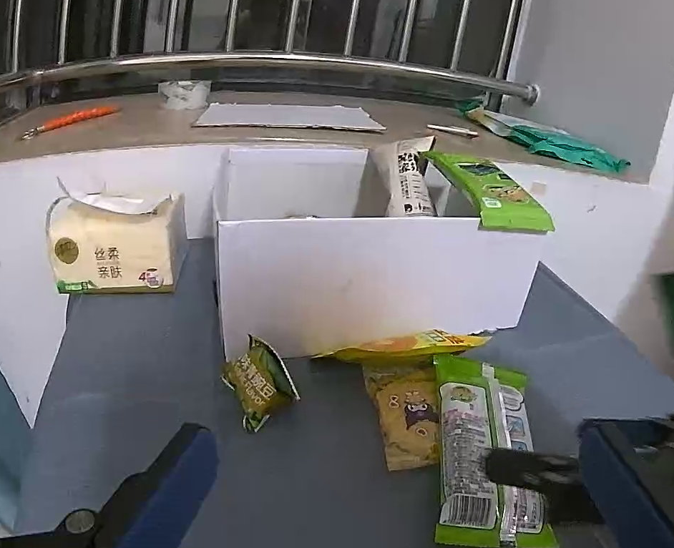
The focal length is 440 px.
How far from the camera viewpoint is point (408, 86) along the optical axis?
3.399ft

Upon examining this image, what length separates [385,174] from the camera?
0.443m

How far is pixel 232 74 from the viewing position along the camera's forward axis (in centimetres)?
93.5

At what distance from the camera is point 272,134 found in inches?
21.43

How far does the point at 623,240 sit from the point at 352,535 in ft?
2.490

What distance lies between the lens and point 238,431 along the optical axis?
0.906ft

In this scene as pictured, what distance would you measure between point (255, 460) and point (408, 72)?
869 millimetres

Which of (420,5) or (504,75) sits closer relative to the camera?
(420,5)

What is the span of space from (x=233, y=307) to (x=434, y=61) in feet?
2.864

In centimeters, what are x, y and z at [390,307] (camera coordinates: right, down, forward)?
(4.2, 2.7, 34.8)

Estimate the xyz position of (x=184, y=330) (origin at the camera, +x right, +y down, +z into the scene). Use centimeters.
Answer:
(-13.3, 4.7, 36.4)

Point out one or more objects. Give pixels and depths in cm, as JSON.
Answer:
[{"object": "tissue pack", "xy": [114, 247], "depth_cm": 37.5}, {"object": "white box", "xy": [375, 275], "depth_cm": 32.9}, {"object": "white packet", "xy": [411, 179], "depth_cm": 42.3}, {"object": "yellow packet", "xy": [403, 348], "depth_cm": 31.0}, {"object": "green packet", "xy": [496, 193], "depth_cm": 36.2}, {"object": "beige cartoon packet", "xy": [400, 426], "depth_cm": 27.2}]

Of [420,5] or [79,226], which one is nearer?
[79,226]

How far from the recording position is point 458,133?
68.8cm

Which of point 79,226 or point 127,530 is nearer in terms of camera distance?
point 127,530

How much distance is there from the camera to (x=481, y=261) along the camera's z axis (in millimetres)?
352

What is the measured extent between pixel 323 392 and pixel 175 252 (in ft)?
0.701

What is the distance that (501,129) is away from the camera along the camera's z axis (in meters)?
0.770
